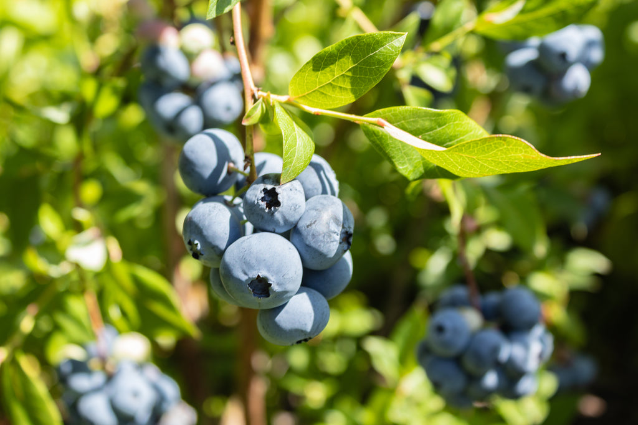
> In the actual world, the green leaf at (457,142) is how far from the blueberry at (261,270)?
Estimated: 4.9 cm.
> Tell me the distance from the viewpoint to point (306,81).
Roughly 17.3 cm from the viewpoint.
> Find the depth of the ripe blue berry at (295,318).
It's about 16.8 cm away.
> Give me the range from the camera to the green leaf at (457,142).
17.3 cm, roughly.
> please estimate depth for the small young leaf at (345,70)
Roughly 17.1 cm.
